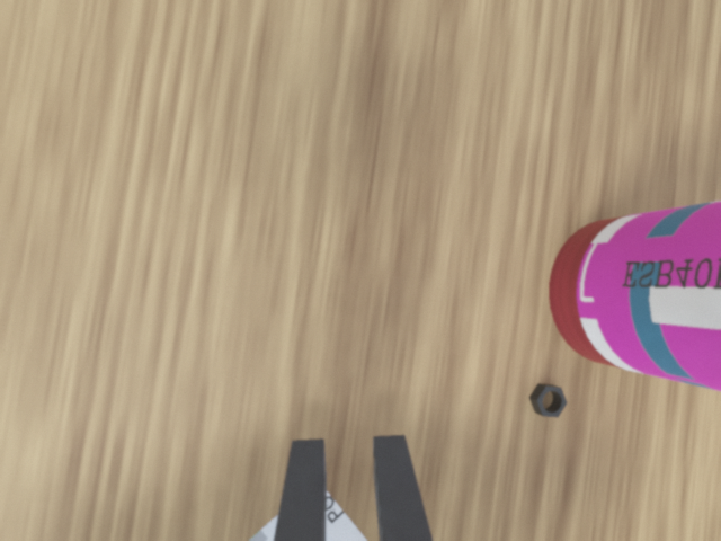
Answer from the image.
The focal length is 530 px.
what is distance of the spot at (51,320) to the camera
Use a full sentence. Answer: Measured from the camera, the spot at (51,320) is 14.0 cm away.
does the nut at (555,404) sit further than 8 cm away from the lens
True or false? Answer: True
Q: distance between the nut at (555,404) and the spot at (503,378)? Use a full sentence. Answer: The 3D distance between the nut at (555,404) and the spot at (503,378) comes to 2.0 cm.
